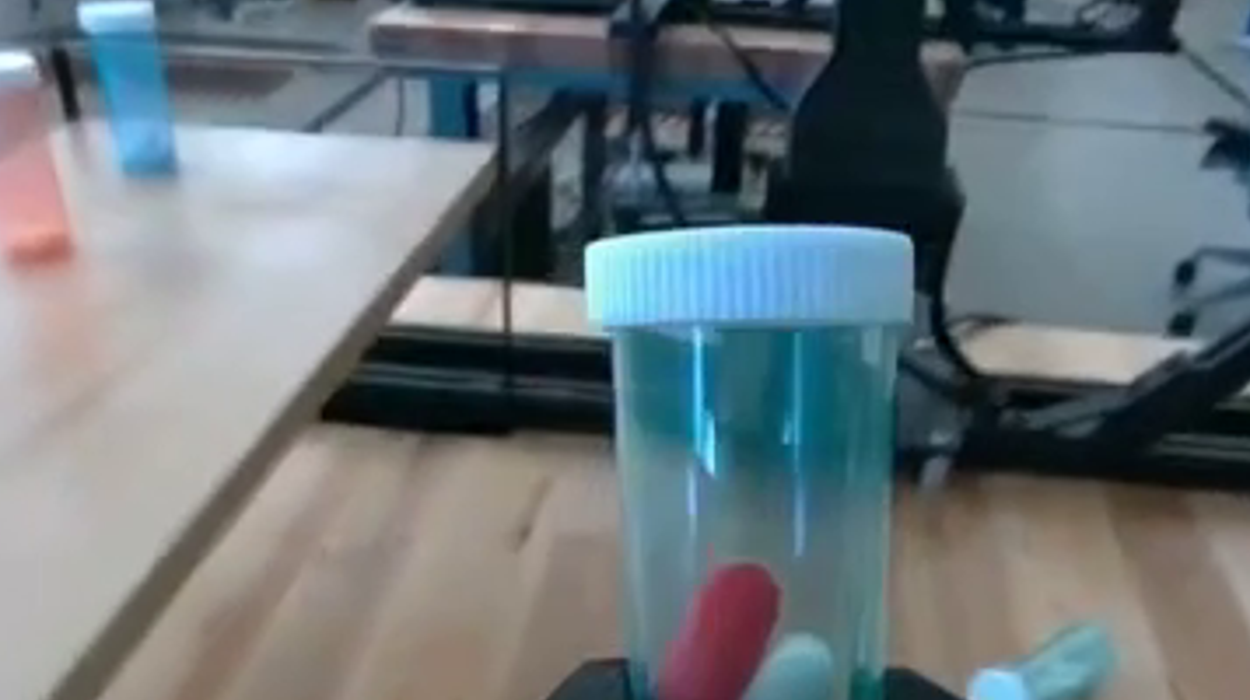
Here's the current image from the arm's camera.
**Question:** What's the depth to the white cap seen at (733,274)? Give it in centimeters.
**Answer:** It's 8.7 cm away.

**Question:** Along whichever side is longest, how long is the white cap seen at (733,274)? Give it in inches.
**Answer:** It's about 1.0 in long.

